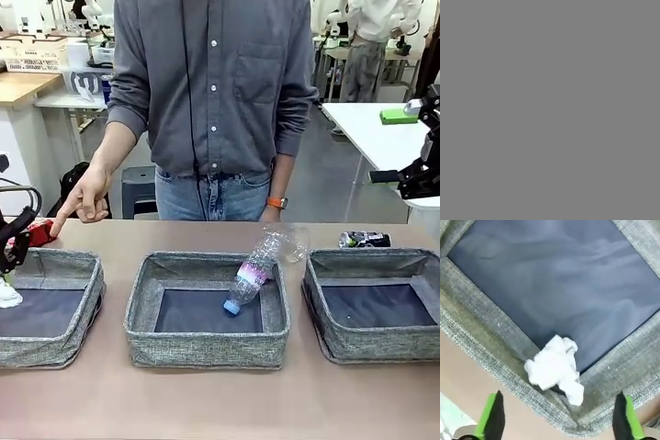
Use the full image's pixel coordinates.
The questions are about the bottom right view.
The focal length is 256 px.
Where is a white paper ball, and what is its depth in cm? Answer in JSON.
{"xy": [555, 370], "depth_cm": 26.7}
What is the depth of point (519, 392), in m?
0.250
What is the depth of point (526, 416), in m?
0.339
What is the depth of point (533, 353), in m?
0.296
